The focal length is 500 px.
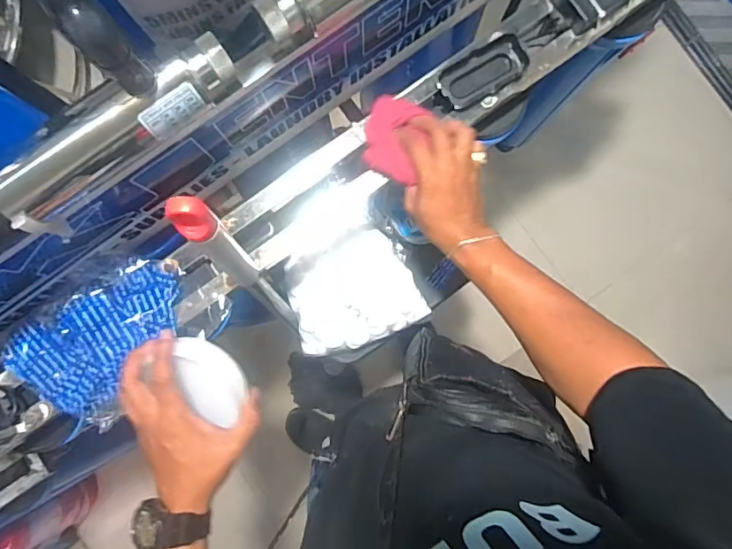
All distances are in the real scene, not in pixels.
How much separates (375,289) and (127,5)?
49.0 centimetres

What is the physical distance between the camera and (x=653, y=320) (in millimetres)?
1529

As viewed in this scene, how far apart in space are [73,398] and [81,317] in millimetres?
96

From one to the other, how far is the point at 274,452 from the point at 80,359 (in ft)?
3.635

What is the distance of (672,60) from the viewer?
5.771 ft

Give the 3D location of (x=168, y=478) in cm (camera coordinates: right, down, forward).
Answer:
(-19.0, 19.6, 47.8)

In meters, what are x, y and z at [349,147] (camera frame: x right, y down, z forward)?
(-0.022, -0.160, 0.629)

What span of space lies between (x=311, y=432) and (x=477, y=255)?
1.172 metres

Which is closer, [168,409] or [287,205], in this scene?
[168,409]

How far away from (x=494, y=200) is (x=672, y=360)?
29.62 inches

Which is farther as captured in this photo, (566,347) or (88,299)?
(88,299)

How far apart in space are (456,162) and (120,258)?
1.348ft

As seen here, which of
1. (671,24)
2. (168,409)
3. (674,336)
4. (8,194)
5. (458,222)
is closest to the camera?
(8,194)

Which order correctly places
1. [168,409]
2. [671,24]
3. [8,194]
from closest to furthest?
[8,194] < [168,409] < [671,24]

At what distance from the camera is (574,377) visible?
487 millimetres

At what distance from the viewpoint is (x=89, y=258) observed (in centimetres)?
57.7

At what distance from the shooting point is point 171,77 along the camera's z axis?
39.3cm

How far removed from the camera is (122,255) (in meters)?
0.595

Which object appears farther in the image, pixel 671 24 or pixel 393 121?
pixel 671 24

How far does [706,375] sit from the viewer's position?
4.530 ft

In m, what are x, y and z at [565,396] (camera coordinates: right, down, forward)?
(0.194, 0.119, 0.498)

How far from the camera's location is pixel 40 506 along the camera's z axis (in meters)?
1.230

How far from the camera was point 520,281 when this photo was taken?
21.09 inches
